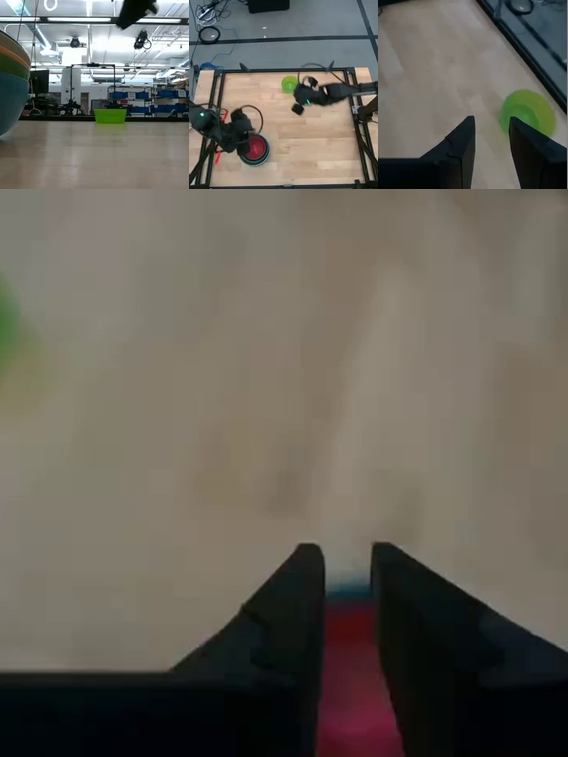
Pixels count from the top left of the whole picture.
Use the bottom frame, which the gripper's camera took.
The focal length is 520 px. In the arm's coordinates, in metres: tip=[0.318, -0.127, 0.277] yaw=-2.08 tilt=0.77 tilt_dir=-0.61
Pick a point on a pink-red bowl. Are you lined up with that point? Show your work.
Pink-red bowl: pixel (349, 652)
Where the gripper would land if it went straight down: (280, 668)
Gap right in the image ≈ 0.049 m
Gap up in the image ≈ 0.010 m
Image right, in the arm's axes = (cos(yaw), sin(yaw)) = (cos(-2.08), sin(-2.08)) = (-0.487, -0.873)
Image up, in the arm's axes = (-sin(yaw), cos(yaw)) = (0.873, -0.487)
Move = gap right · image right + gap up · image up = 0.049 · (-0.487, -0.873) + 0.010 · (0.873, -0.487) = (-0.015, -0.048) m
Target = tip + move = (0.318, -0.127) + (-0.015, -0.048) = (0.303, -0.175) m
Distance to move = √((-0.015)² + (-0.048)²) = 0.050 m
Lined up (within 0.02 m)? 0.050 ≥ 0.02, so no
